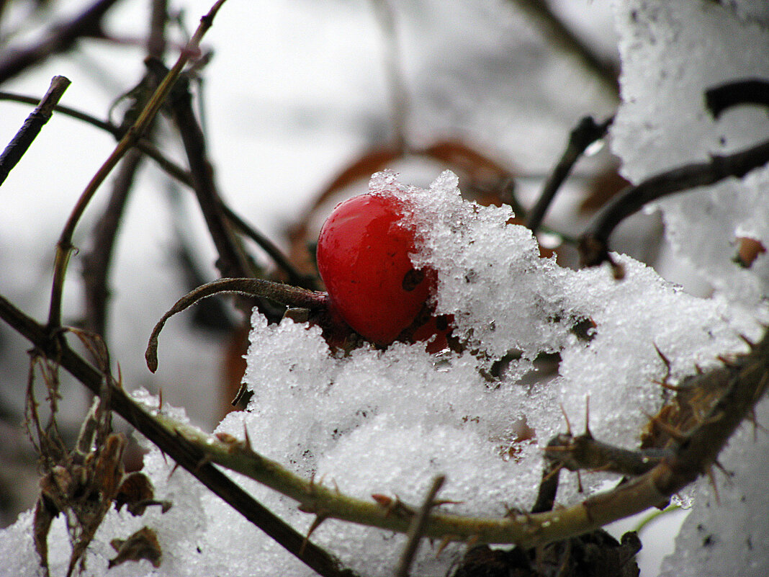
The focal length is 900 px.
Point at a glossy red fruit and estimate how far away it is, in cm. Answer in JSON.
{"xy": [374, 269], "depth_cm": 8.3}
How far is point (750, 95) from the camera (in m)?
0.072
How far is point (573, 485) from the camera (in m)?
0.076
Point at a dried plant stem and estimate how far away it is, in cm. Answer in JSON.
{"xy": [241, 289], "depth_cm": 8.2}
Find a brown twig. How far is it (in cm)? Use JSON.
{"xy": [204, 179], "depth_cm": 10.4}
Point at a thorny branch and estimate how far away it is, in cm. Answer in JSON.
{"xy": [566, 164], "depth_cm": 10.6}
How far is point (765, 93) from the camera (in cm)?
7.1
